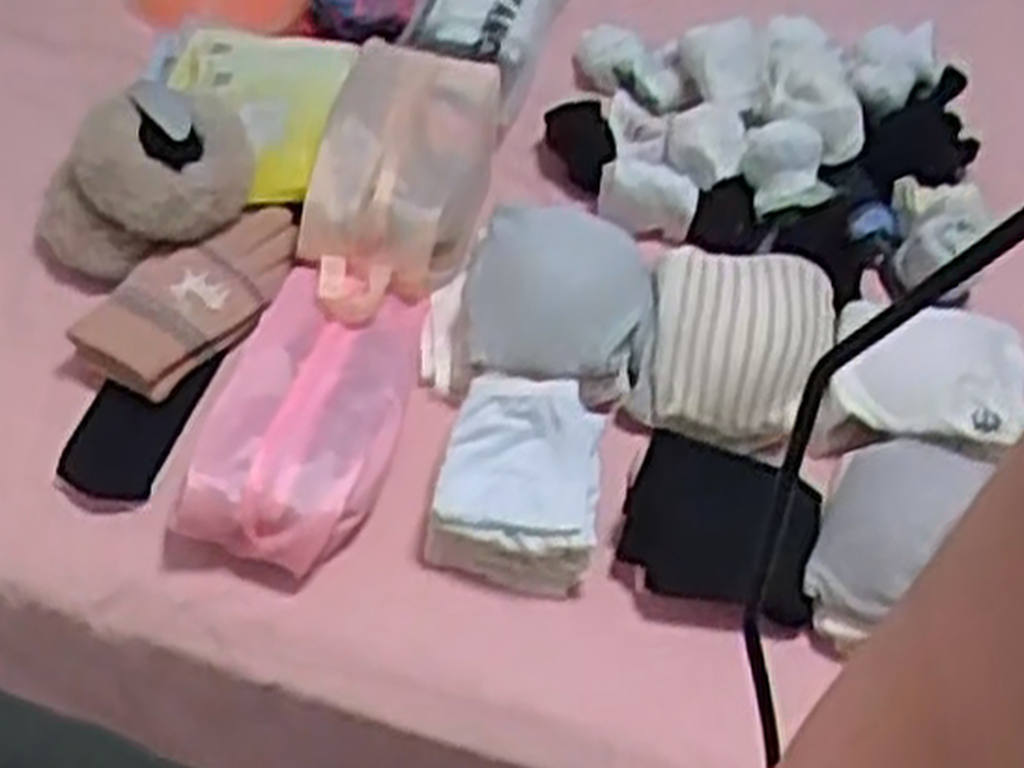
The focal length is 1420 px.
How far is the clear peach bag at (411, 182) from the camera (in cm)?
108.5
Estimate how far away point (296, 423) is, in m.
0.961
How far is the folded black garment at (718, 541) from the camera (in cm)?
94.9
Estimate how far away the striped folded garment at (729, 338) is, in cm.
100.3
